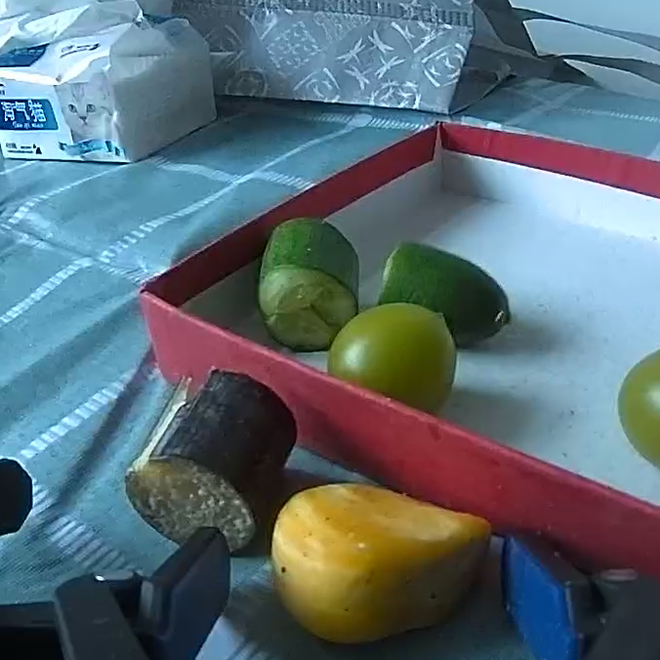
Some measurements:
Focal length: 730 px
Operator: If the photo were rotated 90 degrees counterclockwise, would the yellow chunk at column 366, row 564 appear above or below the tissue pack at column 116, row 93?
Robot: above
Operator: If this photo were rotated 180 degrees, which side of the yellow chunk would the tissue pack be on: right or left?
Robot: right
Operator: When grasped by the same hand, would the yellow chunk stick out less far from the fingers than the tissue pack?
Robot: yes
Operator: If someone denied that the tissue pack is farther from the camera than the yellow chunk, would they be right or wrong?
Robot: wrong
Operator: Which of the tissue pack or the yellow chunk could the wrist camera touch with a shorter straight move?
Robot: the yellow chunk
